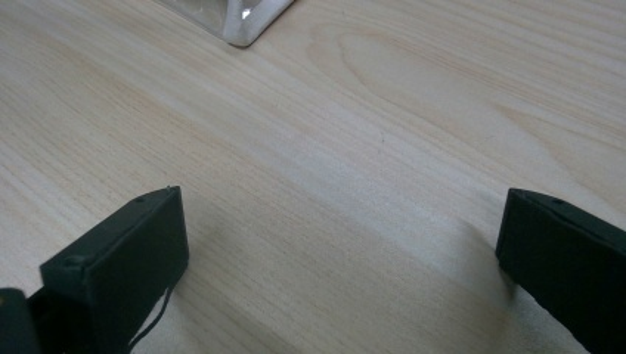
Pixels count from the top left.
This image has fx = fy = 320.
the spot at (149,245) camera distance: 6.8cm
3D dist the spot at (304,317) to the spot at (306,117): 6.9cm
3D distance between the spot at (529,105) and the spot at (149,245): 13.7cm
